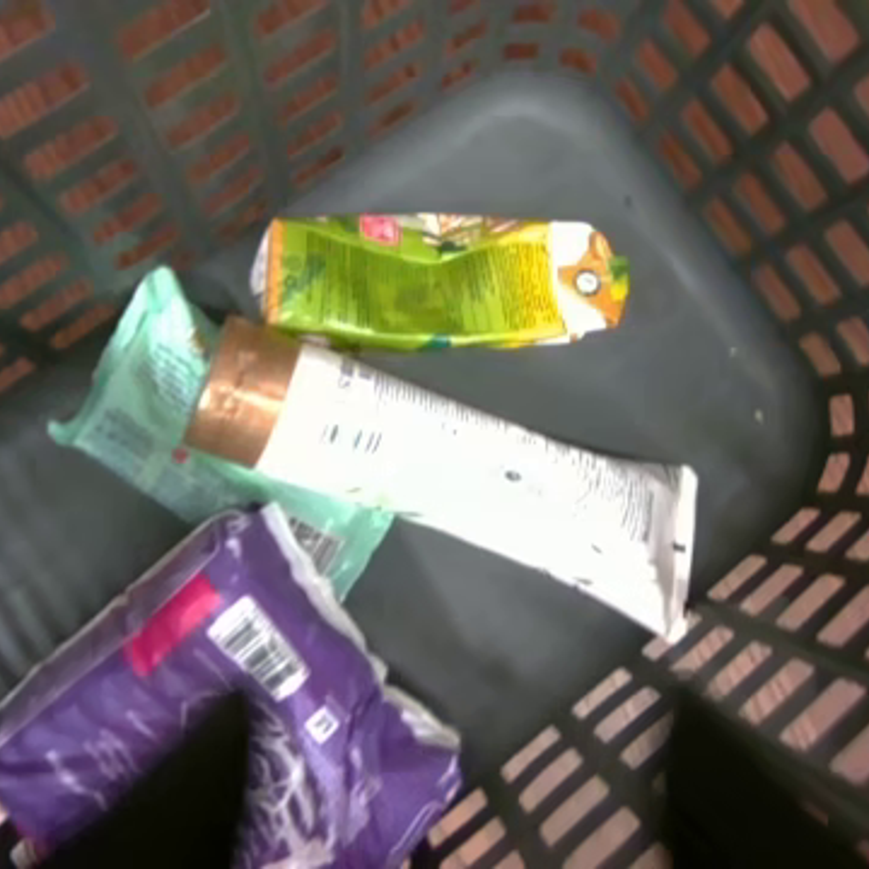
Could you estimate the x, y, z coordinates of the barcode label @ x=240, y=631 relative to the camera? I'd like them in millimeters, and the axes are x forward, y left, z up.
=> (246, 64, -61)
Give me the position of the pale green plastic wipes pack, taking the gripper's closed fingertip point as the reference, in millimeters along the camera axes (x forward, y left, z up).
=> (210, 122, 38)
